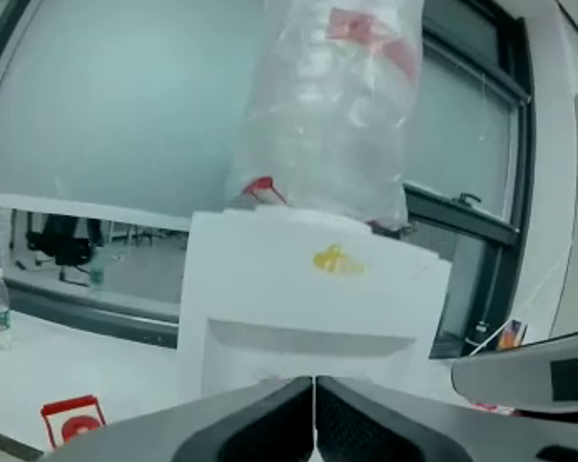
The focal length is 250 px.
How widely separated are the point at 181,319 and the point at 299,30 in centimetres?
36.4

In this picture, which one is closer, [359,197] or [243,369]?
[243,369]

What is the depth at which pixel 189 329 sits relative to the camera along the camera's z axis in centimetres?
22.4

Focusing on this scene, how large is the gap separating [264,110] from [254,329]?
0.255 m

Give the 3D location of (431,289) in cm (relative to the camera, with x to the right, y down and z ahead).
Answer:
(16.6, 6.6, 26.2)

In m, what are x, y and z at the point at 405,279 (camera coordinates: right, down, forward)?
(0.126, 0.052, 0.253)

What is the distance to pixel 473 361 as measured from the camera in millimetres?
103

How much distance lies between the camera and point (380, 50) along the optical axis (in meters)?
0.276

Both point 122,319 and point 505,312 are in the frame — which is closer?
point 122,319

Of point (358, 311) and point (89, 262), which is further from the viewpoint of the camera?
point (89, 262)

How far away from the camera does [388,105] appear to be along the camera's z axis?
295mm

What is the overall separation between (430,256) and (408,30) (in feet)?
1.071

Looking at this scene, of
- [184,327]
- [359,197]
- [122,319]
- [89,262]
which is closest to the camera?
[184,327]

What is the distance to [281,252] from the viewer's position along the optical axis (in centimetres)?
23.2

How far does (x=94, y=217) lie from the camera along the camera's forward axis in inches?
30.29

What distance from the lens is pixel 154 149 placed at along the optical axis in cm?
79.8

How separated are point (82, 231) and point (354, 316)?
1.116 m

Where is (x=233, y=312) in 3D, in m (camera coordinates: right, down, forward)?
(-0.053, 0.076, 0.227)

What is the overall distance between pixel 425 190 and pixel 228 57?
0.892 m

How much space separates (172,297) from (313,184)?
87.8 cm

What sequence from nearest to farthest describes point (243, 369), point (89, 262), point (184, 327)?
point (184, 327), point (243, 369), point (89, 262)

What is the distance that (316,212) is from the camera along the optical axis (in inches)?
12.41

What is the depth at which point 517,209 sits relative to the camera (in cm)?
102.5
